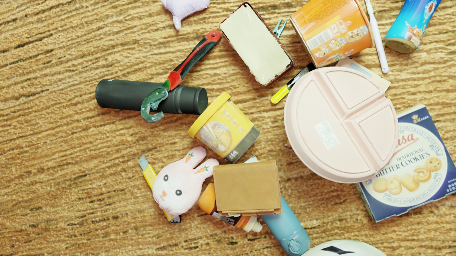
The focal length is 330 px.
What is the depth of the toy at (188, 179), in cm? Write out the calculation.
Edges: (203, 147), (162, 209)
Physical size parallel to the image plane ≈ 16.3 cm
Size in the image = √((203 − 162)² + (209 − 147)²) = 74 px
Depth = focal length × physical size ÷ size in the image = 330 × 16.3 ÷ 74 = 72.7 cm
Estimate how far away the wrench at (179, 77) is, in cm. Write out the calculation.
Edges: (212, 30), (146, 121)
Physical size parallel to the image plane ≈ 23.7 cm
Size in the image = √((212 − 146)² + (121 − 30)²) = 112 px
Depth = focal length × physical size ÷ size in the image = 330 × 23.7 ÷ 112 = 69.8 cm
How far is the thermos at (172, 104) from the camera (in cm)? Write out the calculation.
Edges: (95, 92), (207, 102)
Physical size parallel to the image plane ≈ 25.2 cm
Size in the image = √((207 − 95)² + (102 − 92)²) = 112 px
Depth = focal length × physical size ÷ size in the image = 330 × 25.2 ÷ 112 = 74.2 cm
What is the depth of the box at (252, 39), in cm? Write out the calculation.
Edges: (231, 12), (280, 77)
Physical size parallel to the image plane ≈ 17.0 cm
Size in the image = √((280 − 231)² + (77 − 12)²) = 81 px
Depth = focal length × physical size ÷ size in the image = 330 × 17.0 ÷ 81 = 69.3 cm
